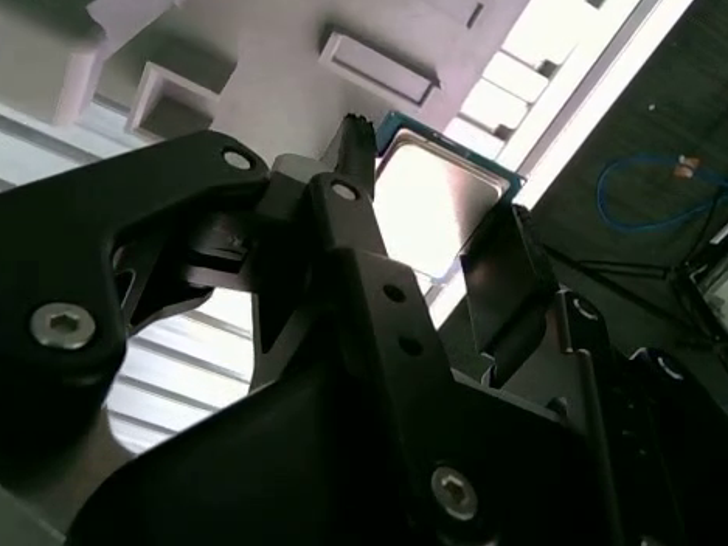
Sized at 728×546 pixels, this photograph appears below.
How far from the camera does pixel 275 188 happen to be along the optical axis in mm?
113

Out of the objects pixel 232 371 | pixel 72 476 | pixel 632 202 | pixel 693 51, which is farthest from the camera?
pixel 632 202

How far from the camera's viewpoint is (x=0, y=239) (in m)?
0.072

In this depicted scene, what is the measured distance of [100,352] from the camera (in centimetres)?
6.6

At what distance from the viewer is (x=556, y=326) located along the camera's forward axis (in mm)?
114

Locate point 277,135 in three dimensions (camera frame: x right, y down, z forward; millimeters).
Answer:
(-45, -72, 319)

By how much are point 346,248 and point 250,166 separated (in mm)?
28

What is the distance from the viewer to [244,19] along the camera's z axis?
0.282m

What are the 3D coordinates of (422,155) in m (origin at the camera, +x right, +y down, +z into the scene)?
(0.013, -0.027, 0.137)

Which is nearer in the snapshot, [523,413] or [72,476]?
[72,476]

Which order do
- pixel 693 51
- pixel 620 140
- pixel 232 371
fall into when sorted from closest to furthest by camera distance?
pixel 232 371 → pixel 693 51 → pixel 620 140

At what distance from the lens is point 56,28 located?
0.153 meters

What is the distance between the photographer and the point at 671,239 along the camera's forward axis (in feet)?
4.499

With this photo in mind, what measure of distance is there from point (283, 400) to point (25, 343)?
0.028 m

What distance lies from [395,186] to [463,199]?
0.055ft

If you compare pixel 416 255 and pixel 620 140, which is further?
pixel 620 140

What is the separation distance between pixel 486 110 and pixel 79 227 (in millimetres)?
269

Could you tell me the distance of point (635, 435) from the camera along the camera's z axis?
0.087 meters

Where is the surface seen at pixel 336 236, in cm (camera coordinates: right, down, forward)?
(-0.4, -0.6, 9.7)

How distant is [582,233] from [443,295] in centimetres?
108.5

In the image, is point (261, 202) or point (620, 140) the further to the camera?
point (620, 140)

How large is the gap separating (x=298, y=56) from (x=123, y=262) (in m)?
0.229

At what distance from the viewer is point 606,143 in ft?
4.059
